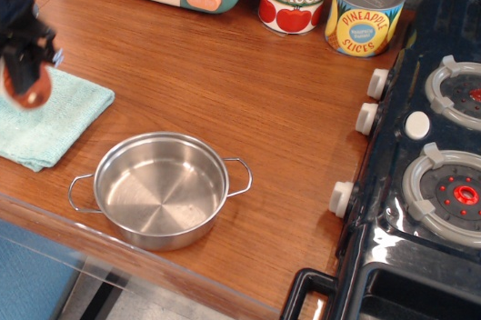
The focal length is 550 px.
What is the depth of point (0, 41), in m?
0.423
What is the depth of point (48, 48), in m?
0.410
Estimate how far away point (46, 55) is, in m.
0.412
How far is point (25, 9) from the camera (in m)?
0.420
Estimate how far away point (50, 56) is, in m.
0.411
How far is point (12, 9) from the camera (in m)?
0.410
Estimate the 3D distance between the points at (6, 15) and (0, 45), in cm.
3.0
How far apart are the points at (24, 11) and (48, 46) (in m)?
0.036
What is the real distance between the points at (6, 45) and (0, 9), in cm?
3.4
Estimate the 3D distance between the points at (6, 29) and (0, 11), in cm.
1.3
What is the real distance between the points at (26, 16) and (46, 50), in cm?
3.0
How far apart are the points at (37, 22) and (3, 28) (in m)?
0.025
